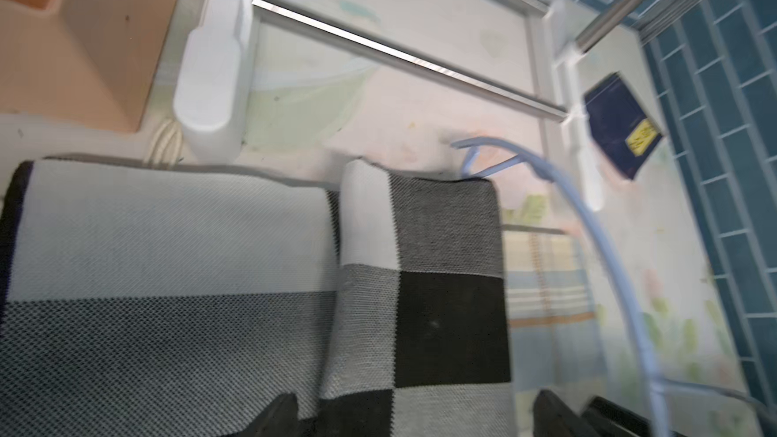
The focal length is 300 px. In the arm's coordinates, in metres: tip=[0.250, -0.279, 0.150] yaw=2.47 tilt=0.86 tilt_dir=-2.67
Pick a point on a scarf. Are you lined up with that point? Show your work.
Scarf: at (183, 265)
Spot straight below the gripper: (340, 360)
Offset right in the image ~ -0.094 m
Offset up in the image ~ 0.053 m
Image right, in the arm's axes = (cos(yaw), sin(yaw)) = (cos(2.47), sin(2.47)) = (-0.783, 0.622)
Image up, in the arm's axes = (-sin(yaw), cos(yaw)) = (-0.622, -0.783)
Move = offset right * image right + offset up * image up = -0.094 * (-0.783, 0.622) + 0.053 * (-0.622, -0.783) = (0.041, -0.100) m
Target = tip + move = (0.250, -0.279) + (0.041, -0.100) = (0.291, -0.379) m
Length of the move = sqrt(0.041**2 + (-0.100)**2) = 0.108 m
Lined up (within 0.02 m)? 0.108 >= 0.02, so no
